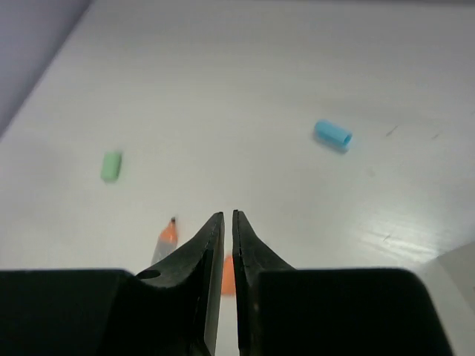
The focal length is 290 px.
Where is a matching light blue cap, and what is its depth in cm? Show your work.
Position in the image: (330, 133)
Edge pixels: (316, 126), (348, 141)
Size in the image = √((348 - 316)² + (141 - 126)²) = 35 px
Physical size ≈ 4.1 cm
Depth = focal length · physical size / size in the image = 290 · 4.1 / 35 = 34.0 cm
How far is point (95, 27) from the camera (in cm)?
60.4
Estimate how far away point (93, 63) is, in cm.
55.5
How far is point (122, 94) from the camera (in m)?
0.494
